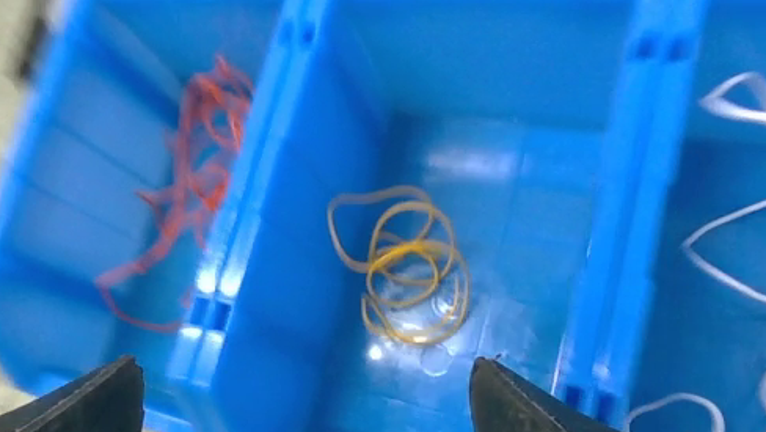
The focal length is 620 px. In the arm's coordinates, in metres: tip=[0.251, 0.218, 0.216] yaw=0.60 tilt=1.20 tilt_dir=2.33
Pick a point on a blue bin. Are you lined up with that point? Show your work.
Blue bin: pixel (683, 333)
Spot straight below the gripper: (463, 431)
Offset right in the picture ≈ 0.108 m
Offset up in the picture ≈ 0.043 m
Picture right, in the arm's axes = (cos(yaw), sin(yaw)) = (cos(0.60), sin(0.60)) = (0.825, 0.565)
Picture up, in the arm's axes = (-sin(yaw), cos(yaw)) = (-0.565, 0.825)
Move = offset right × picture right + offset up × picture up = 0.108 × (0.825, 0.565) + 0.043 × (-0.565, 0.825) = (0.065, 0.096) m
Goal = tip + move = (0.251, 0.218) + (0.065, 0.096) = (0.316, 0.314) m
Length of the move = √(0.065² + 0.096²) = 0.116 m
Lined up (within 0.02 m)? 0.116 ≥ 0.02, so no
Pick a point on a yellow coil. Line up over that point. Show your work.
Yellow coil: pixel (390, 250)
Spot straight below the gripper: (463, 431)
Offset right in the picture ≈ -0.035 m
Offset up in the picture ≈ 0.104 m
Picture right, in the arm's axes = (cos(yaw), sin(yaw)) = (cos(0.60), sin(0.60)) = (0.825, 0.565)
Picture up, in the arm's axes = (-sin(yaw), cos(yaw)) = (-0.565, 0.825)
Move = offset right × picture right + offset up × picture up = -0.035 × (0.825, 0.565) + 0.104 × (-0.565, 0.825) = (-0.088, 0.066) m
Goal = tip + move = (0.251, 0.218) + (-0.088, 0.066) = (0.163, 0.284) m
Length of the move = √((-0.088)² + 0.066²) = 0.110 m
Lined up before moving (within 0.02 m)? 0.110 ≥ 0.02, so no
